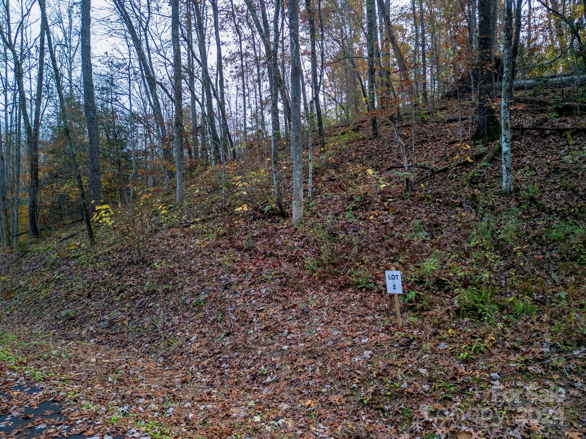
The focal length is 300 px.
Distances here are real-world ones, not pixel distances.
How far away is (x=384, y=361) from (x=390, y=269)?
264cm

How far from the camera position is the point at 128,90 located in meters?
20.4

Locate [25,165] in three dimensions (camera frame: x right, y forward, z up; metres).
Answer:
(-23.35, 25.91, 4.73)

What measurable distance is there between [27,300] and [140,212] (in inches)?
190

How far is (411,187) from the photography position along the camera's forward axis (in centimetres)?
971

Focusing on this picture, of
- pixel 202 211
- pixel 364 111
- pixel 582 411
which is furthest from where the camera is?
pixel 364 111

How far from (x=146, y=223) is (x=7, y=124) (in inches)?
683

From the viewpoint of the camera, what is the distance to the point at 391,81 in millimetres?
10672

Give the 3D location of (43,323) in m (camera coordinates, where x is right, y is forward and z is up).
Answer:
(-7.38, 8.77, -3.07)

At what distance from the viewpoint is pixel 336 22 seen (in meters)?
21.2

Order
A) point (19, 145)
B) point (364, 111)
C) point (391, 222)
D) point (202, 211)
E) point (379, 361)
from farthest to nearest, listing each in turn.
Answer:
1. point (19, 145)
2. point (364, 111)
3. point (202, 211)
4. point (391, 222)
5. point (379, 361)

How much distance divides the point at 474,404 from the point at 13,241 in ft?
79.6

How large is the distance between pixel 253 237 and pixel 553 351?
7586 millimetres

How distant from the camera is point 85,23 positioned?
13.3 meters

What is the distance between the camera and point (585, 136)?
8.84 metres

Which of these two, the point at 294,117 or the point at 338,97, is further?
the point at 338,97

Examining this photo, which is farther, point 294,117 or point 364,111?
point 364,111

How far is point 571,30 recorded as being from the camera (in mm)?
10078

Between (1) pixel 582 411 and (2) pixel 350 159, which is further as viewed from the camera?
(2) pixel 350 159

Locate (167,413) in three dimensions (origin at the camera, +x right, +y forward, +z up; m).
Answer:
(-1.73, 4.11, -2.69)

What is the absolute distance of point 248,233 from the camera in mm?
9930

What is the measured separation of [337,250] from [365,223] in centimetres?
163

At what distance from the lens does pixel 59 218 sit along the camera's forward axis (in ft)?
65.3
